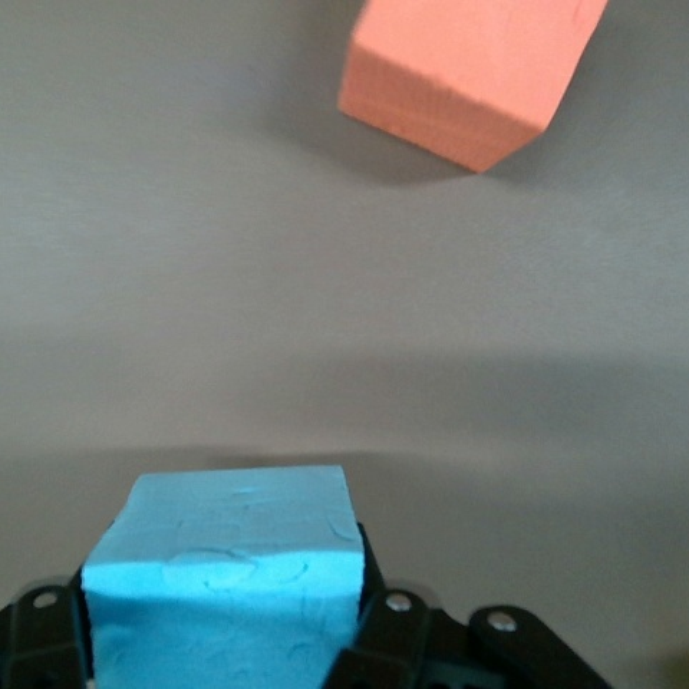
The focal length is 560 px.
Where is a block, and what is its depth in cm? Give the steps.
Pixel: (224, 574)
Endpoints: (82, 577), (362, 577)
Size in the image = 362 - 82 = 280 px
Real size ~ 6.0 cm
Depth = focal length * real size / size in the image = 560 * 6.0 / 280 = 12.0 cm
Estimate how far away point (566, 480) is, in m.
0.221
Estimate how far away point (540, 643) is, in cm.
9.9
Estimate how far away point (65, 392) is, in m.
0.225
